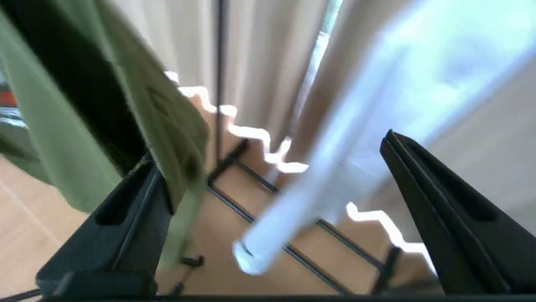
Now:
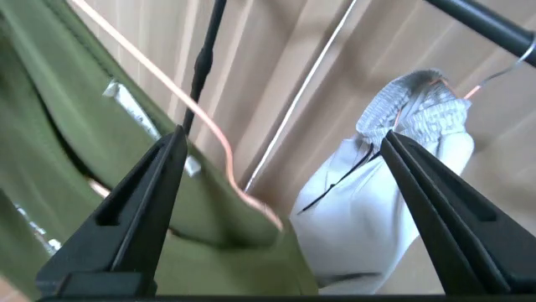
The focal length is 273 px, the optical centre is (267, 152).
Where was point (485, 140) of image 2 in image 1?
out of view
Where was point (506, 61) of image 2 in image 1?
out of view
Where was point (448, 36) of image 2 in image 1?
out of view
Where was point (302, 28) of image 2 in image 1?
out of view
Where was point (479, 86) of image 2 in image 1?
out of view
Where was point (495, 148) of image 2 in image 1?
out of view
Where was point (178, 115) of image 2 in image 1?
[210, 49]
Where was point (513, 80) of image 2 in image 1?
out of view
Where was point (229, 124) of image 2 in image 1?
[266, 42]
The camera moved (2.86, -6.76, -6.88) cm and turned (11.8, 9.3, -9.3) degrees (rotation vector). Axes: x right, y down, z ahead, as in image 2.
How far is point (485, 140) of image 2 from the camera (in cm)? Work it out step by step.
In image 1: out of view, so can't triangulate
Estimated depth ≈ 54.6 cm
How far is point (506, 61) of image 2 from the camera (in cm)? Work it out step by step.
In image 1: out of view, so can't triangulate
Estimated depth ≈ 45.7 cm
